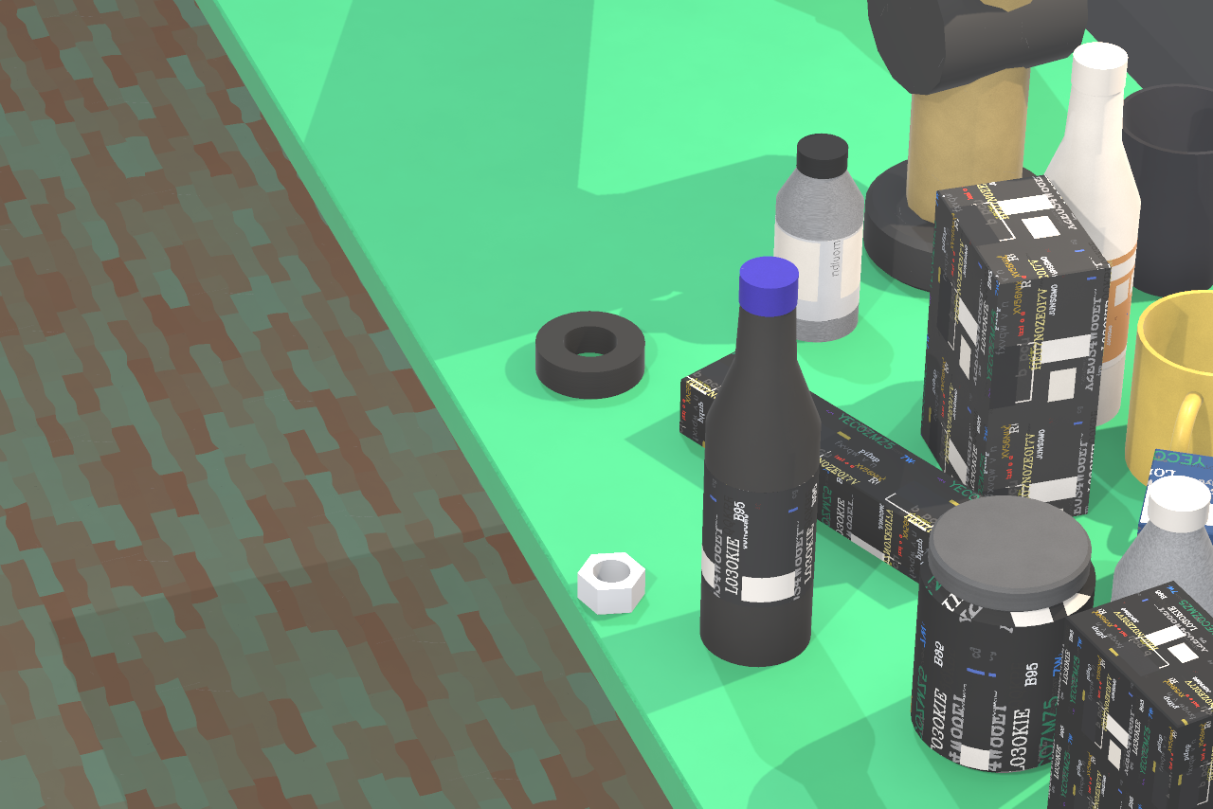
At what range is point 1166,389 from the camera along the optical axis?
7.296 feet

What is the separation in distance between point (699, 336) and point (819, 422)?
1.065 feet

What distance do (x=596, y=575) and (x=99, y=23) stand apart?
2302 millimetres

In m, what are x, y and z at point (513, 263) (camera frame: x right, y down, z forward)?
(-0.057, -0.086, 2.452)

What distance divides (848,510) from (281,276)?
5.924 feet

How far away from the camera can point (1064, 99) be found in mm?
2618

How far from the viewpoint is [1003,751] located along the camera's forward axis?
204.6 cm

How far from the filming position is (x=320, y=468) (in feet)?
12.097

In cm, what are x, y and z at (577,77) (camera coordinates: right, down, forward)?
(-1.9, -21.5, 263.7)

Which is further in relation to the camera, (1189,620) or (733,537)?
(733,537)

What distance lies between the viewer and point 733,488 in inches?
81.45

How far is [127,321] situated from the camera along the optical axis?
388.3 centimetres

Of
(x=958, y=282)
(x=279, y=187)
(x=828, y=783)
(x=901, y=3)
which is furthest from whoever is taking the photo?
(x=279, y=187)

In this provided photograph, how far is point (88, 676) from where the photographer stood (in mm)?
3435

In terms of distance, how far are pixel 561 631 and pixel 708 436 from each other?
143.6cm

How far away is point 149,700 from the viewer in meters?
3.410

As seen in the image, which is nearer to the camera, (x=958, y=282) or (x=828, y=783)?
(x=828, y=783)

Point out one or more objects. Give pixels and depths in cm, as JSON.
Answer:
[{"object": "mug", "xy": [1171, 381], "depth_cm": 221.8}]
